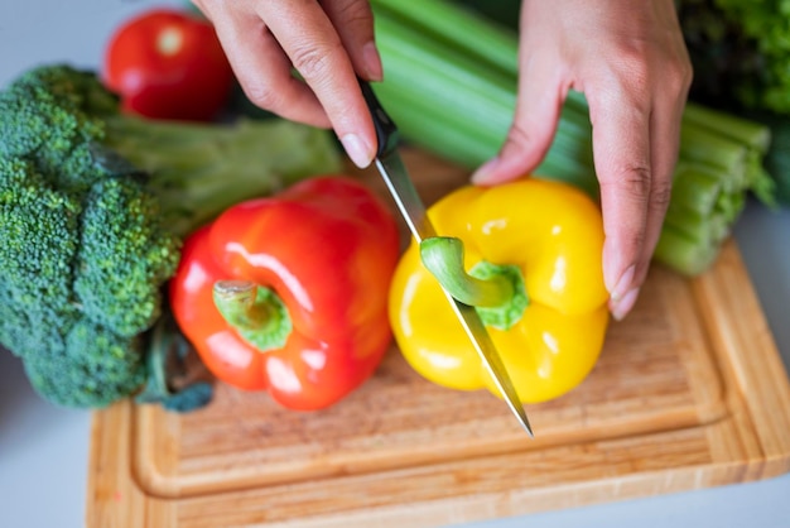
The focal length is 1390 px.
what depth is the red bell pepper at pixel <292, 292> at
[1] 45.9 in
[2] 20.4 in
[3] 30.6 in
[2] 20.4 in

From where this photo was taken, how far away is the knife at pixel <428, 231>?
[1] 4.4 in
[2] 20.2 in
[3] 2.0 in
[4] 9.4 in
[2] 20.2 in

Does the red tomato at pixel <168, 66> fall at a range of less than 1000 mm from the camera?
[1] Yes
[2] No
[1] Yes

